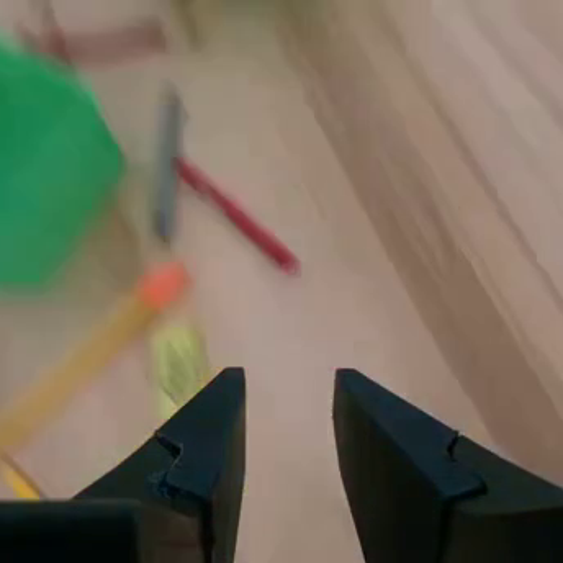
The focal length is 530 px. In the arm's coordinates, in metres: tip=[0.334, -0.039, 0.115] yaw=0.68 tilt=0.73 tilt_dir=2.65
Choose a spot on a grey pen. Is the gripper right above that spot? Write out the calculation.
Grey pen: at (171, 125)
Spot straight below the gripper: (368, 426)
Error right in the picture ≈ -0.093 m
Error up in the picture ≈ 0.162 m
Picture right, in the arm's axes = (cos(yaw), sin(yaw)) = (cos(0.68), sin(0.68)) = (0.778, 0.629)
Picture up, in the arm's axes = (-sin(yaw), cos(yaw)) = (-0.629, 0.778)
Move = error right × picture right + error up × picture up = -0.093 × (0.778, 0.629) + 0.162 × (-0.629, 0.778) = (-0.174, 0.068) m
Goal = tip + move = (0.334, -0.039) + (-0.174, 0.068) = (0.160, 0.029) m
Length of the move = √((-0.174)² + 0.068²) = 0.187 m
Lined up (within 0.02 m)? 0.187 ≥ 0.02, so no
